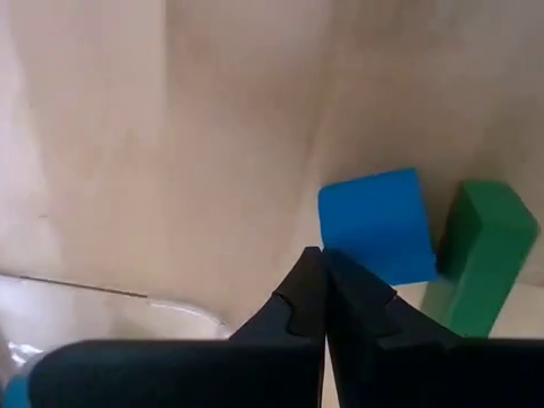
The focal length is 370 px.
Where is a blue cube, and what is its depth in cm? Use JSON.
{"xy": [374, 224], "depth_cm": 10.2}
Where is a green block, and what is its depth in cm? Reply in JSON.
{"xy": [482, 255], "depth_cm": 9.6}
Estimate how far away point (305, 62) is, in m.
0.10
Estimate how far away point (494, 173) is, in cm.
10.6
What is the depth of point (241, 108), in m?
0.11
